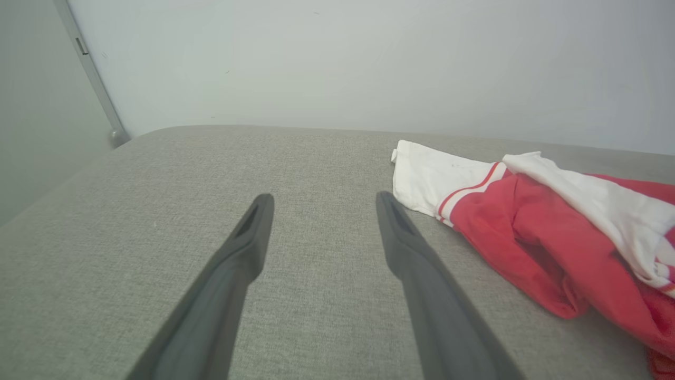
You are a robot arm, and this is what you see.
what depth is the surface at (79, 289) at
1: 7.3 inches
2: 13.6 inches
1: 7.3 inches
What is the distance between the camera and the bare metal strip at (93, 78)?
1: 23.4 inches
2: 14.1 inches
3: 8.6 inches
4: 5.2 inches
1: 23.4 inches
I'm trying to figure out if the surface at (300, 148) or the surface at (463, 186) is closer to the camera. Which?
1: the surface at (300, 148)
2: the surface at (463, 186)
2: the surface at (463, 186)
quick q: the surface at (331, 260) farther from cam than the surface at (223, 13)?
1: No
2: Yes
1: No
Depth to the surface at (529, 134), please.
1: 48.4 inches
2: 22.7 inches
2: 22.7 inches
